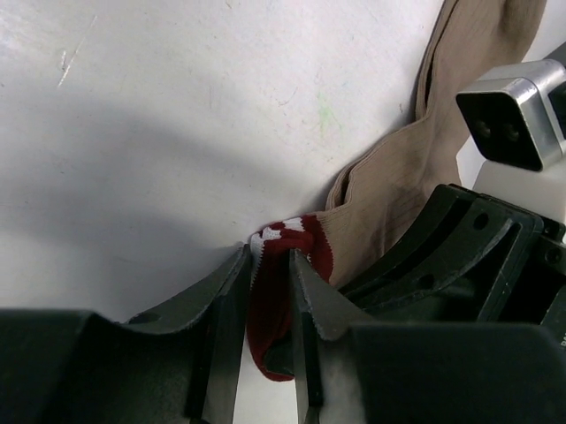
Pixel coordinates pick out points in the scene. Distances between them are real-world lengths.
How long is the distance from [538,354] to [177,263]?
121mm

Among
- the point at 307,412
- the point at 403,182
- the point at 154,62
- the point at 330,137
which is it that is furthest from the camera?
the point at 403,182

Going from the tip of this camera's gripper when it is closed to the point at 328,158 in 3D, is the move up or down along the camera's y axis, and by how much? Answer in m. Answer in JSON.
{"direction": "up", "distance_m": 0.045}

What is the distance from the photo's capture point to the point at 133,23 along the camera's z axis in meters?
0.104

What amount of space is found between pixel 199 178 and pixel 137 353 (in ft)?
0.300

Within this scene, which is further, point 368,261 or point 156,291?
point 368,261

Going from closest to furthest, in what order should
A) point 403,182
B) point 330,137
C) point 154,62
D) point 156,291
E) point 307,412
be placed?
point 307,412 < point 154,62 < point 156,291 < point 330,137 < point 403,182

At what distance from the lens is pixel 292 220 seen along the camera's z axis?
161 mm

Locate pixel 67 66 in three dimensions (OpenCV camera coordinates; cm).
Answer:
(-6.1, -4.2, 9.7)

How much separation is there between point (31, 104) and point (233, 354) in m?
0.099

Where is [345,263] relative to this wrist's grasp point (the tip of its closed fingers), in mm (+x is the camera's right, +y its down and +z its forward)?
(41, 10, 43)

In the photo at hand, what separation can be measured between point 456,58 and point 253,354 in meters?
0.216

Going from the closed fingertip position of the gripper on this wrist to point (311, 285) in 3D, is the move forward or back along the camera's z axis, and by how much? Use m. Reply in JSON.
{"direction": "back", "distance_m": 0.049}

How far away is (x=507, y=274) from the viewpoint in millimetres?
132

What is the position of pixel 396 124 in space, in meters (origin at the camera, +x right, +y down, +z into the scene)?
(0.067, -0.053, 0.202)

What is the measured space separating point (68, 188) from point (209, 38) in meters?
0.069

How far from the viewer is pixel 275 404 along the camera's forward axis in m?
0.195

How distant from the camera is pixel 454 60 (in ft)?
0.714

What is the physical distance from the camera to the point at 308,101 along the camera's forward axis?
0.509 ft

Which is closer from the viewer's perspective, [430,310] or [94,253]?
[94,253]

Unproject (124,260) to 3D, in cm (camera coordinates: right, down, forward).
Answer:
(-5.5, 1.6, 12.0)

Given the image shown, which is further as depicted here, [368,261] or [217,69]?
[368,261]

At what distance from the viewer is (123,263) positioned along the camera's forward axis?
121 millimetres

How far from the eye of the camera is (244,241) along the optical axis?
0.499 ft

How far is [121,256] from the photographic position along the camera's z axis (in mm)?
120

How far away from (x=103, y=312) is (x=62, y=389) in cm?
9.8

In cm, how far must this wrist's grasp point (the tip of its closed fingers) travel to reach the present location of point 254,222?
1.6
